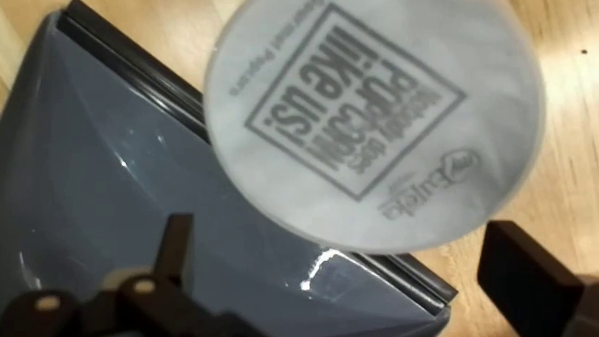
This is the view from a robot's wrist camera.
Determine whether the spot at pixel <116, 254> is positioned farther from the camera than the spot at pixel <130, 89>.
=> yep
what is distance of the spot at pixel <101, 31> to the camera
=> The camera is separated from the spot at pixel <101, 31> by 23.5cm.
Say whether the spot at pixel <592, 295> is located less than 7cm from the camera that shot this.
=> nope
Measure the spot at pixel <223, 15> to the spot at pixel <592, 295>, straight line.
=> The 3D distance between the spot at pixel <223, 15> and the spot at pixel <592, 295> comes to 16.3cm.
closer to camera: the spot at pixel <87, 281> or the spot at pixel <186, 8>?
=> Between the spot at pixel <87, 281> and the spot at pixel <186, 8>, the one closer to the camera is the spot at pixel <186, 8>.
What distance separates the spot at pixel <223, 15> from the camera?
=> The camera depth at the spot at pixel <223, 15> is 21.7cm.
